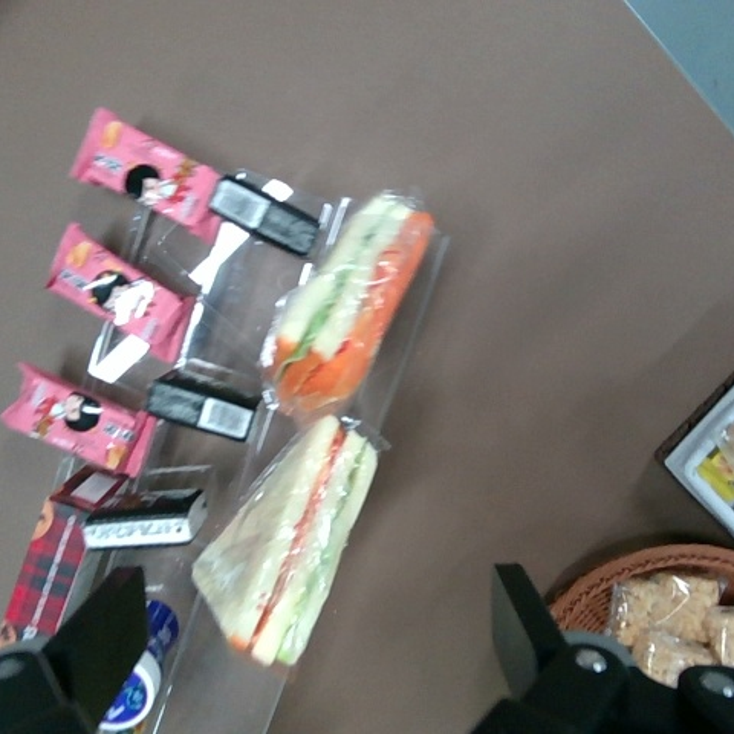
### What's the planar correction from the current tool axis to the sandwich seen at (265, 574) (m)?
You'd move 0.043 m left and 0.079 m down.

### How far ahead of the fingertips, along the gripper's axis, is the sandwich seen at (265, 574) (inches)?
6.1 in from the fingertips.

